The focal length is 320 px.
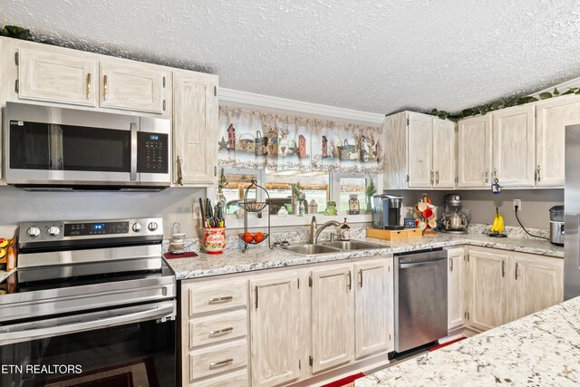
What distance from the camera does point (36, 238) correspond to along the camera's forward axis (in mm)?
1905

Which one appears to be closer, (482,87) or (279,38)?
(279,38)

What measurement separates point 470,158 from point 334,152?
4.86 ft

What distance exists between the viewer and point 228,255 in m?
2.31

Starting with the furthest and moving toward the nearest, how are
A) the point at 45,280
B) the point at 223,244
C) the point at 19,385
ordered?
1. the point at 223,244
2. the point at 45,280
3. the point at 19,385

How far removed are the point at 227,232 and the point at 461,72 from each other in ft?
7.26

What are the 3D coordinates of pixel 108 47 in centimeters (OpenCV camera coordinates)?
(-111, -89, 197)

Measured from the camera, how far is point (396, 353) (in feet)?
8.84

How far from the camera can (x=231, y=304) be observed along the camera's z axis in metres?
1.96

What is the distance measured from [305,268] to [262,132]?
4.05ft

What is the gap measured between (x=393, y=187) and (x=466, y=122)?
1043mm

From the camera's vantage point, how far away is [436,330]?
2.83m

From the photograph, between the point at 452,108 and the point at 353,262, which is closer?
the point at 353,262

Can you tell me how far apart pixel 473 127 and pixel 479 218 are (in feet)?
3.43

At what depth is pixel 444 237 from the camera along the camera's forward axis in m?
3.14

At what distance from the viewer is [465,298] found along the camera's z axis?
305 cm

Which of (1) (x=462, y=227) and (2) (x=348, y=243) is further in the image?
(1) (x=462, y=227)

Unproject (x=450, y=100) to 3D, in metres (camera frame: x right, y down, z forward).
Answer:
(1.55, -0.90, 3.11)

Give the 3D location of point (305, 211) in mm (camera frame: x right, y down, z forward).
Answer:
(153, 174, 3105)

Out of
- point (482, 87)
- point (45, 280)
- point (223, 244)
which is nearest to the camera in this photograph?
point (45, 280)

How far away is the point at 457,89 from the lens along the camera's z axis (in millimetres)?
2824

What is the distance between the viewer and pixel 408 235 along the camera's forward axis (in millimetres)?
3143

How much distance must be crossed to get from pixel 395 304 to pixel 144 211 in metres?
2.08
